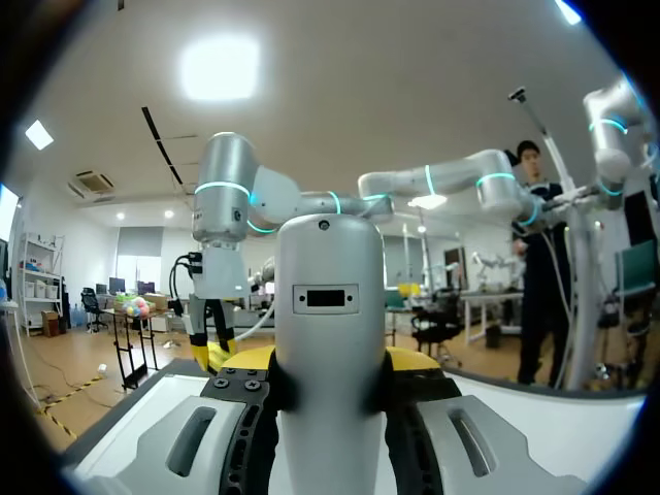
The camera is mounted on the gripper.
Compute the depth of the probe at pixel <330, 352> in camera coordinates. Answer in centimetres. 7.6 cm
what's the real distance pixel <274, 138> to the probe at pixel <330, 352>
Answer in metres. 2.665 m
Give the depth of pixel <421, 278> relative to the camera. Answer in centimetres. 500.4 cm
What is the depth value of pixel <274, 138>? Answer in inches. 87.8 in
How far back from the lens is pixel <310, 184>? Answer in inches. 133.6 in
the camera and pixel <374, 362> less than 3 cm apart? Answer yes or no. No
